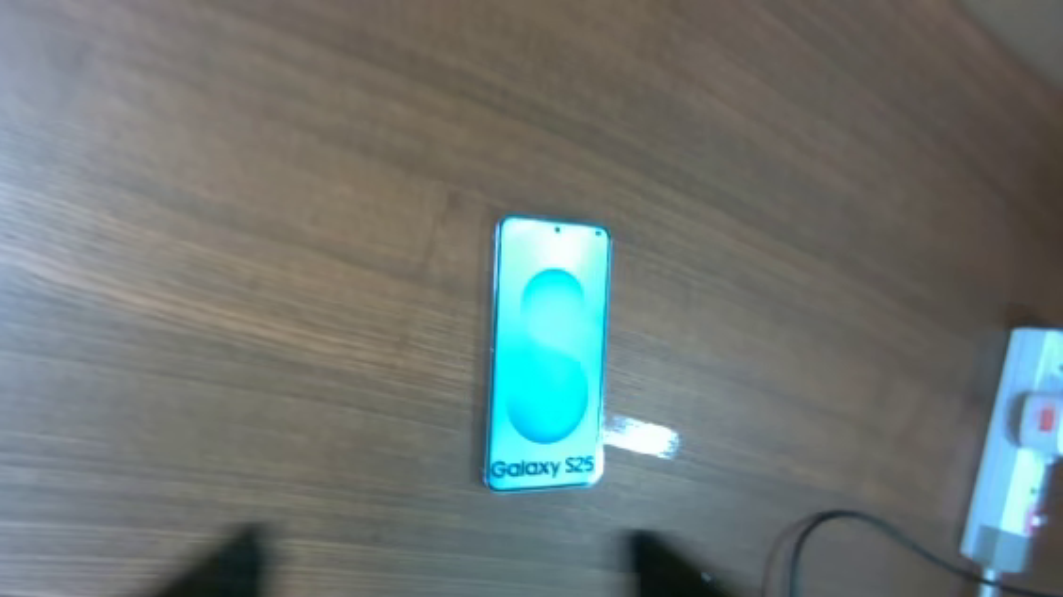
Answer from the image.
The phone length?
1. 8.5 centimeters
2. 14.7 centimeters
2
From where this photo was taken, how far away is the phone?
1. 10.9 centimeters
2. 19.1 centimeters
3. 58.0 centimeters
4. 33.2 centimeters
4
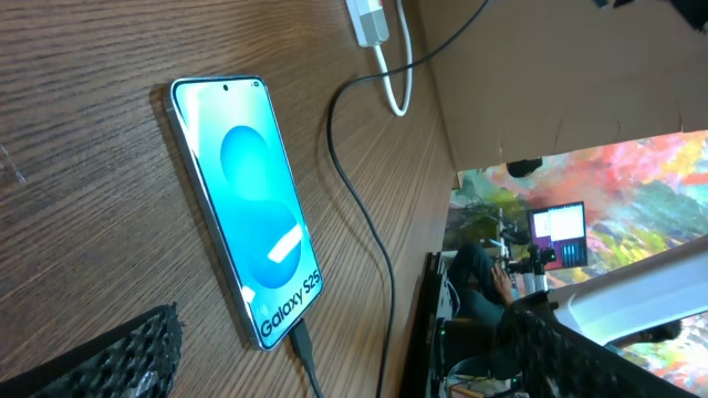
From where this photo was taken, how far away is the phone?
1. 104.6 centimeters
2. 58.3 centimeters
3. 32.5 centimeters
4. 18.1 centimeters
4
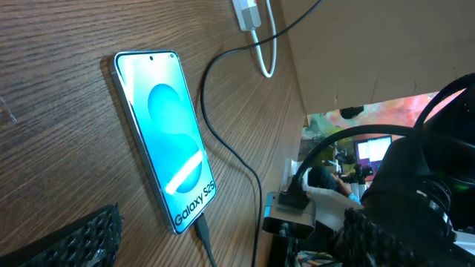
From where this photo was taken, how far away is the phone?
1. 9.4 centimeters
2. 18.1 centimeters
2
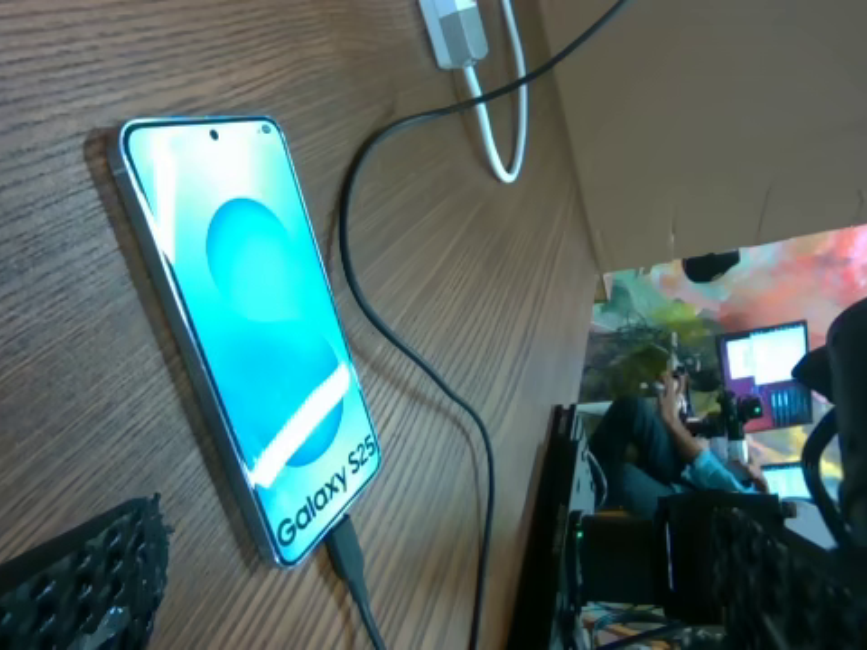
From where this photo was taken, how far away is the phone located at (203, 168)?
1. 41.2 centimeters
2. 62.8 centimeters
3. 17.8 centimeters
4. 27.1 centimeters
3
